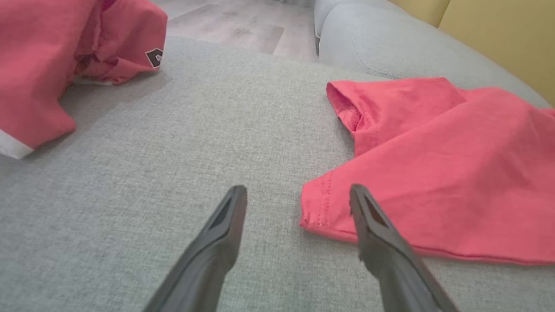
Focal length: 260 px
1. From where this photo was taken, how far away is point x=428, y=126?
~20.2 centimetres
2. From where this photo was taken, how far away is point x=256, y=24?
~214.3 centimetres
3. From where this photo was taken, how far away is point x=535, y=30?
~77.2 centimetres
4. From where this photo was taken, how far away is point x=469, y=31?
~113.1 centimetres
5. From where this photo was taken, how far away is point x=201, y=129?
~21.0 centimetres
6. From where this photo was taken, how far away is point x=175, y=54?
~33.3 centimetres
